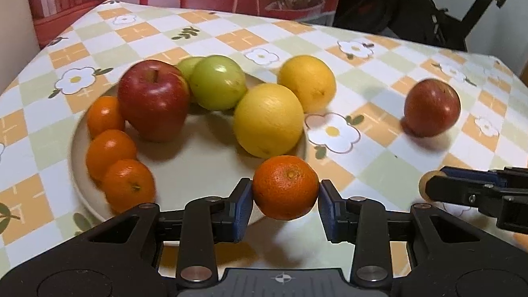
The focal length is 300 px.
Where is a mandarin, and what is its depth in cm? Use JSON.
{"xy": [285, 187], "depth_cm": 14.4}
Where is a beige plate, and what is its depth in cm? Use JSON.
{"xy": [194, 165], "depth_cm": 22.9}
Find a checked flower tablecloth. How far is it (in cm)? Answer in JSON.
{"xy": [374, 165], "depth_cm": 26.5}
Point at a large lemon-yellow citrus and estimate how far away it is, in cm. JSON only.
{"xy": [268, 119], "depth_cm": 21.7}
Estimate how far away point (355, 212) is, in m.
0.11
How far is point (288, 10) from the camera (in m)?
1.16
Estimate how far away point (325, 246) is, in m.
0.20
